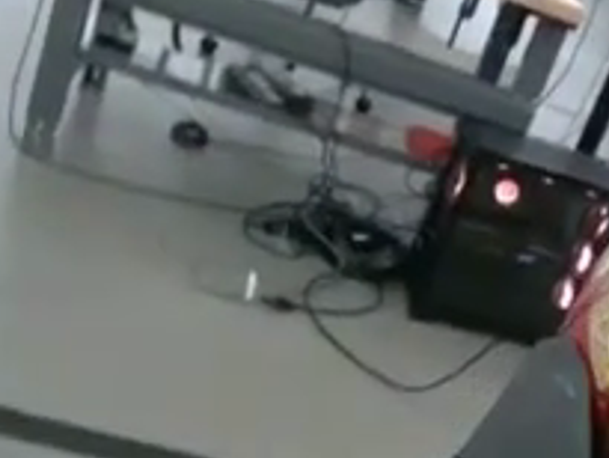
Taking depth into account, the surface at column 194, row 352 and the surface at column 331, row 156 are 1.28 meters apart.
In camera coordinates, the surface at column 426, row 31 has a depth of 3.19 meters.
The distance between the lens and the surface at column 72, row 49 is 2.63 meters.
